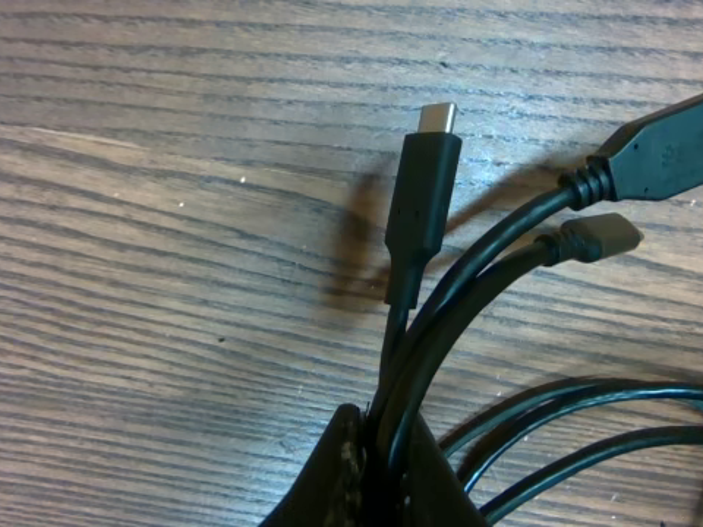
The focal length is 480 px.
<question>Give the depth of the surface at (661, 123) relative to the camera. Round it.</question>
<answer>11 cm</answer>
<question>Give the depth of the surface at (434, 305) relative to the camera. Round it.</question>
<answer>10 cm</answer>
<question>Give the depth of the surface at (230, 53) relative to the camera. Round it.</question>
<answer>14 cm</answer>
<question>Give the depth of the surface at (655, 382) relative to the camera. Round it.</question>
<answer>14 cm</answer>
